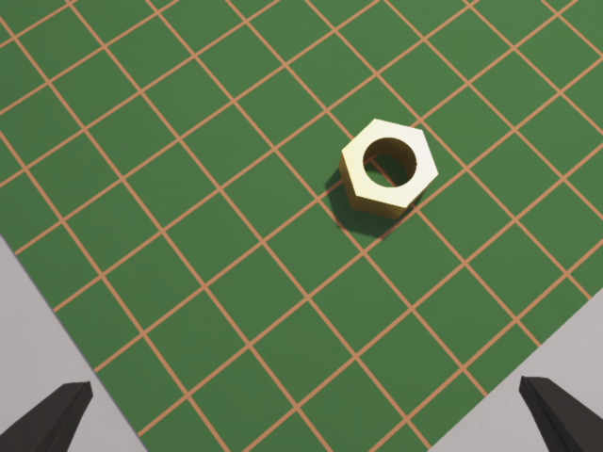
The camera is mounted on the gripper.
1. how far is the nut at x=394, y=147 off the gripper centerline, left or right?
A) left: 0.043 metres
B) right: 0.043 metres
B
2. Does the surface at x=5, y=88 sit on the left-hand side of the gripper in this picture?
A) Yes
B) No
A
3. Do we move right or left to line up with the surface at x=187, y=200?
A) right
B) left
B
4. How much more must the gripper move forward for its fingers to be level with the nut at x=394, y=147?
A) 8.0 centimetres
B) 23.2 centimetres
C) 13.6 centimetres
C
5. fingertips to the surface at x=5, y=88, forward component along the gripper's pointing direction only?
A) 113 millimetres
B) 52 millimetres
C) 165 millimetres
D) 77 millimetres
C
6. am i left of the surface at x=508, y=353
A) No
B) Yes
B
